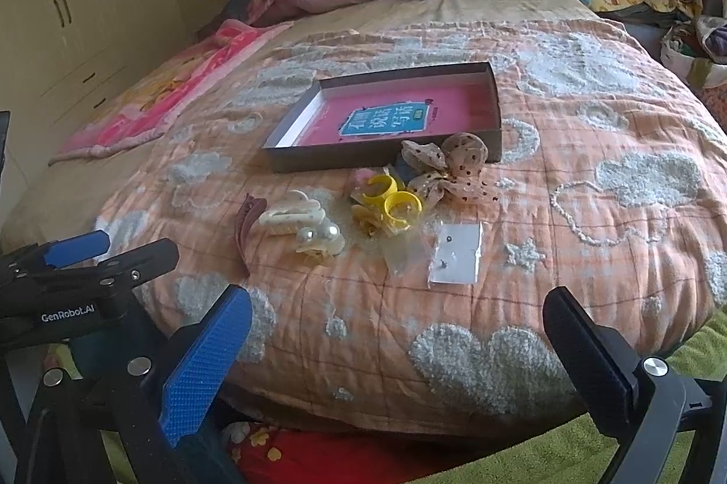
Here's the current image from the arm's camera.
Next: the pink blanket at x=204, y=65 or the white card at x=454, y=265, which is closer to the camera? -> the white card
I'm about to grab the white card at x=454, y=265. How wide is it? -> approximately 40 mm
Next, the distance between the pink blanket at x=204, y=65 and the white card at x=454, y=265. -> approximately 1092 mm
